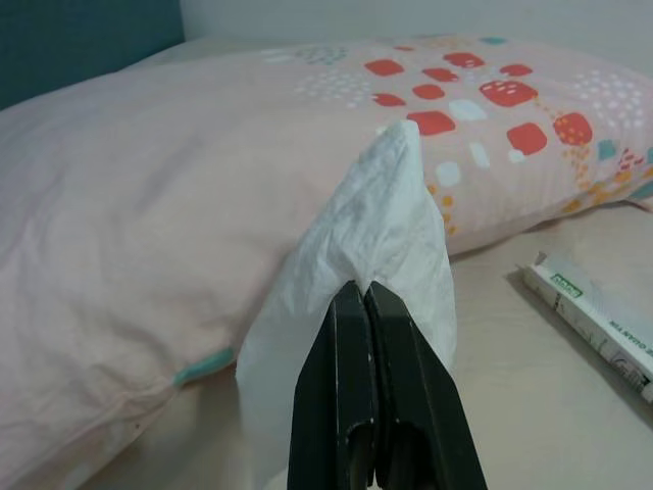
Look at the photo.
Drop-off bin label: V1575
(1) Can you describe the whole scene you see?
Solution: Your dark gripper reaches up from the bottom of the view and holds a thin, wrinkled white tissue. Behind it lies a puffy pale pink fabric item printed with red, white, orange and teal shapes, and a dark teal area fills the upper left corner. A narrow white box with green markings lies on the pale surface at the right.
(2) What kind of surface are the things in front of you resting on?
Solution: A pale, cream-coloured surface
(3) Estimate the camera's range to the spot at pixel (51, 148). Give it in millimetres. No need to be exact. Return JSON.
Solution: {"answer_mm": 240}
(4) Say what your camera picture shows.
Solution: Black gripper jaws are pinching a crumpled white tissue in front of a soft, pink patterned fabric item, with a slim white and green box off to the right.
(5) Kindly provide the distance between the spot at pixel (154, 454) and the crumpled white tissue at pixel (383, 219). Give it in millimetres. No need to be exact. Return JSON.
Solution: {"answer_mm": 204}
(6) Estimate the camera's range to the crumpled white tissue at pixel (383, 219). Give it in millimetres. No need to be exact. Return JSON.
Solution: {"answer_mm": 117}
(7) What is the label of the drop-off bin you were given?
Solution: V1575
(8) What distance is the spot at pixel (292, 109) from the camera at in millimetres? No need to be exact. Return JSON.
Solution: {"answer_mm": 275}
